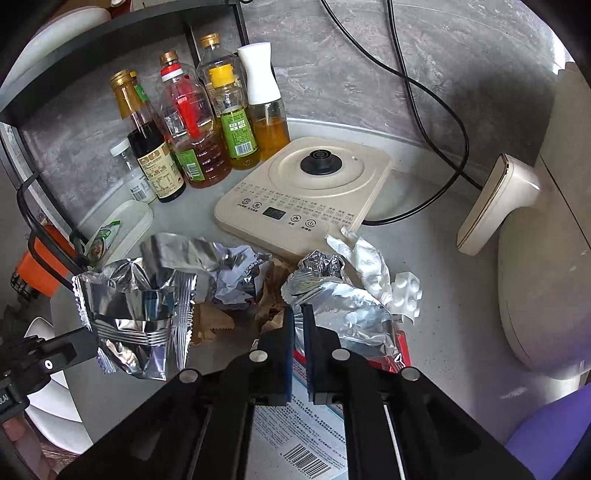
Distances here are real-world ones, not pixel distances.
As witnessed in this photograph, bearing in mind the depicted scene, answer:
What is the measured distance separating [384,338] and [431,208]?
0.206 metres

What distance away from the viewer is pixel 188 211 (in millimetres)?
321

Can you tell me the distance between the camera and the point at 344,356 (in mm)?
76

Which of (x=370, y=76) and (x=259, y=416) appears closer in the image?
(x=259, y=416)

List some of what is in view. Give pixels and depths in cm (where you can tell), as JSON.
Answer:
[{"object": "crumpled foil wrapper", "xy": [343, 302], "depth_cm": 14.6}, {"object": "purple bucket", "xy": [546, 443]}, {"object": "blister pack", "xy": [406, 291], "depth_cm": 17.4}, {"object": "white barcode box", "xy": [295, 435], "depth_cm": 11.1}]

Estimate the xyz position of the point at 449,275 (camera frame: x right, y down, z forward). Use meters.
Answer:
(0.161, 0.023, 0.196)

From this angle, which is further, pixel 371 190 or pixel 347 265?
pixel 371 190

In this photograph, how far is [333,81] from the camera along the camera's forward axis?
10.63 inches

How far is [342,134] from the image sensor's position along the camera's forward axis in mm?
329

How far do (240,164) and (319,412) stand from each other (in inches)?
14.47

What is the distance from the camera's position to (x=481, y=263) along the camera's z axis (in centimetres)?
19.6

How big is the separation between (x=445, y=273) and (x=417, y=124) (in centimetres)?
20.2

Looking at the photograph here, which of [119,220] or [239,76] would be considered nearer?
[239,76]

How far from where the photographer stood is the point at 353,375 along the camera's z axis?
65mm

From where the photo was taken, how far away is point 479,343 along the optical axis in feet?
0.484

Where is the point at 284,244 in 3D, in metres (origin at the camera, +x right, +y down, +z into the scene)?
(-0.010, -0.008, 0.216)

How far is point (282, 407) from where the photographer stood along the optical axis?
12.0 centimetres

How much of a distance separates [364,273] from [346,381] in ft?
0.391
